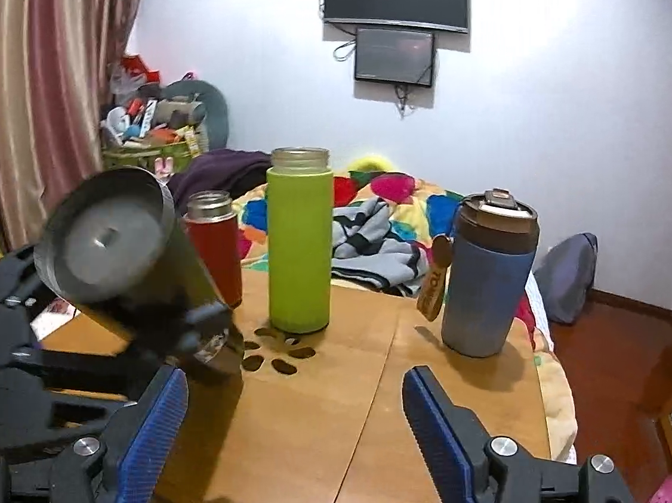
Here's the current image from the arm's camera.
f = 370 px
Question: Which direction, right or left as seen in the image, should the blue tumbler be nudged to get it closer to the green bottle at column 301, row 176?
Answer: Left.

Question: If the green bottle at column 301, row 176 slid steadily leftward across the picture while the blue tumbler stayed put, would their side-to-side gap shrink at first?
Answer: No.

